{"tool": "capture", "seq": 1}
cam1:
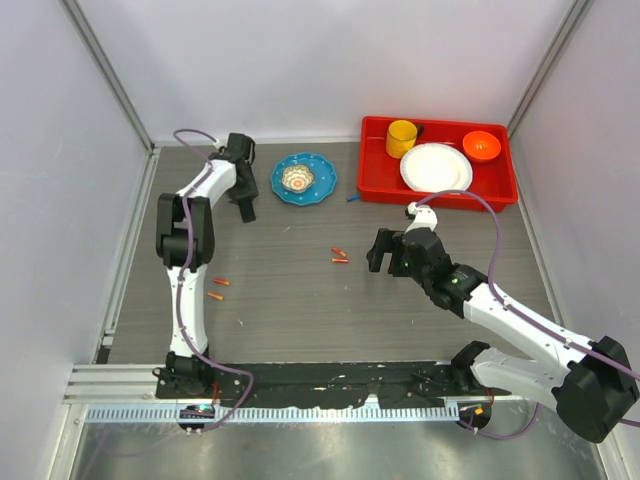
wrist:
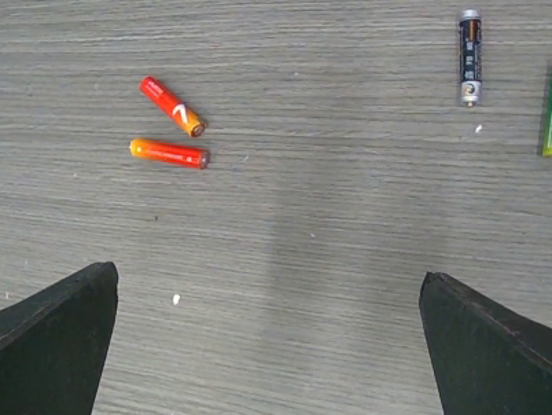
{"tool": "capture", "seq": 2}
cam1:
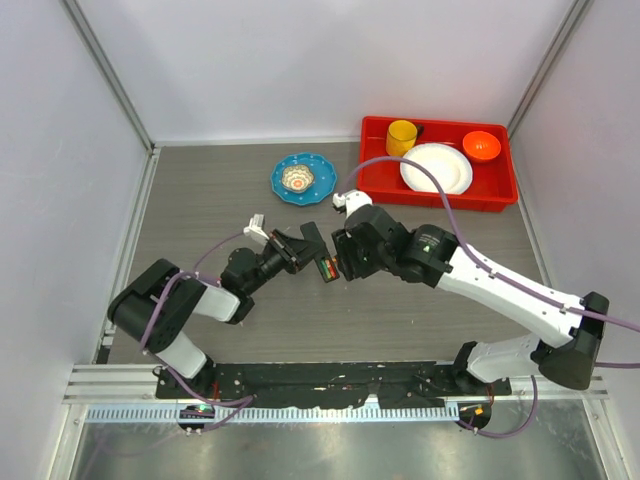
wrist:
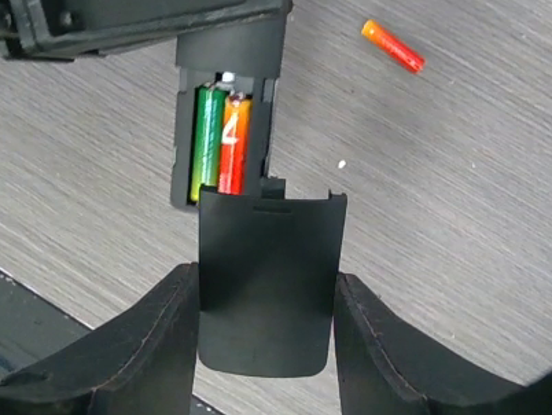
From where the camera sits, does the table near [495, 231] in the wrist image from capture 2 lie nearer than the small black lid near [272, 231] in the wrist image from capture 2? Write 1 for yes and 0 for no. 0
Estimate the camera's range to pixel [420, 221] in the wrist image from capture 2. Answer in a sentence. The z-distance from the camera to pixel [420, 221] in the wrist image from capture 2 is 34.1 centimetres.
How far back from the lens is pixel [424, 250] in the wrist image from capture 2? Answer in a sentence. Measured from the camera, pixel [424, 250] in the wrist image from capture 2 is 34.3 centimetres away.
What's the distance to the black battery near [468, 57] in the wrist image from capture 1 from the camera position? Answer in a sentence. Seen from the camera, the black battery near [468, 57] in the wrist image from capture 1 lies at a depth of 23.9 centimetres.
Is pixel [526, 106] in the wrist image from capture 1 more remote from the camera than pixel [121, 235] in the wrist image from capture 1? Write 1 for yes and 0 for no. 0
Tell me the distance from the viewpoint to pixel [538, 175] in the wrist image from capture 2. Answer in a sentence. The image puts pixel [538, 175] in the wrist image from capture 2 at a depth of 32.9 centimetres.
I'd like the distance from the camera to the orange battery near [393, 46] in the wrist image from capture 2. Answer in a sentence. Seen from the camera, the orange battery near [393, 46] in the wrist image from capture 2 lies at a depth of 32.1 centimetres.
